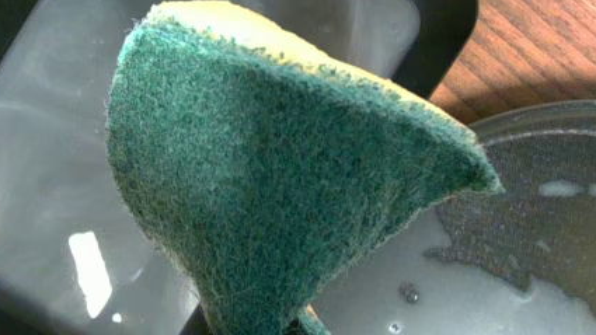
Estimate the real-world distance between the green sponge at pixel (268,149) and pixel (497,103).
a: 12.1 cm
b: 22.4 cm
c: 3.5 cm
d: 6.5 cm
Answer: b
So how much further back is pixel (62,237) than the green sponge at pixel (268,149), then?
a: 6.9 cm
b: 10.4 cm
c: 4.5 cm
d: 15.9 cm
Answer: d
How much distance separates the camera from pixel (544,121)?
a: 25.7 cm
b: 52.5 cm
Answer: a
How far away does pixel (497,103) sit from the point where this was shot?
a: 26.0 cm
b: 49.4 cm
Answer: a
